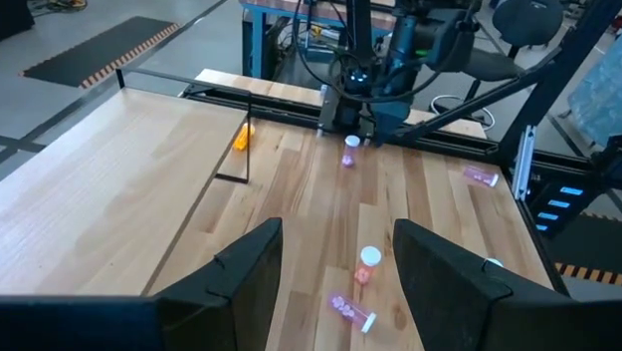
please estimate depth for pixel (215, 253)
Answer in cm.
47.3
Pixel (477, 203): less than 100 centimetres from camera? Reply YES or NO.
YES
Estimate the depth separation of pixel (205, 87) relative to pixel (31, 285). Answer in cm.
50.9
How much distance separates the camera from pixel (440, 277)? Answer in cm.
7.6
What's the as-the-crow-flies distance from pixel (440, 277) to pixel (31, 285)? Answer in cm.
32.6
